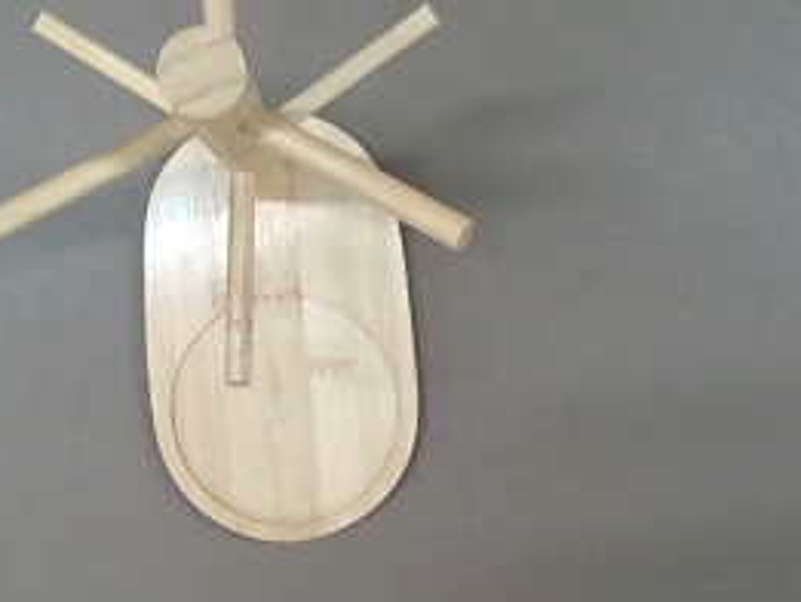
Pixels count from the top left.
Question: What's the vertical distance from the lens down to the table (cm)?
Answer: 62.3 centimetres.

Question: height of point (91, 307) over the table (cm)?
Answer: 0.0 centimetres.

